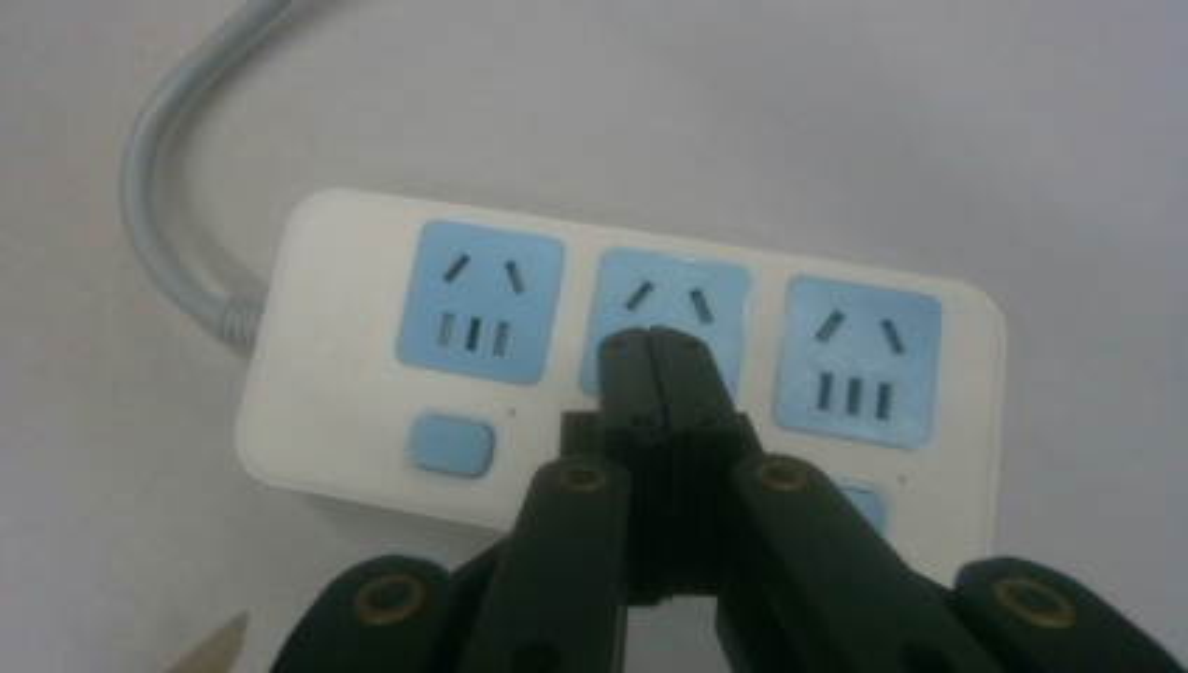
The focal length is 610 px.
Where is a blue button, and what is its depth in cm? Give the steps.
Pixel: (446, 447)
Opposite edges: (410, 437), (490, 453)
Size in the image = √((490 - 410)² + (453 - 437)²) = 82 px
Physical size ≈ 1.8 cm
Distance = focal length · physical size / size in the image = 610 · 1.8 / 82 = 13.4 cm
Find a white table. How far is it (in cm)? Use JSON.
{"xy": [912, 127], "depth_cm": 17.0}
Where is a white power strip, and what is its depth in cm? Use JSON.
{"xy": [337, 253], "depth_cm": 14.0}
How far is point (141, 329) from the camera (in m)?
0.17
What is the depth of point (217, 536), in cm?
16.0
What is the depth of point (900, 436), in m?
0.13
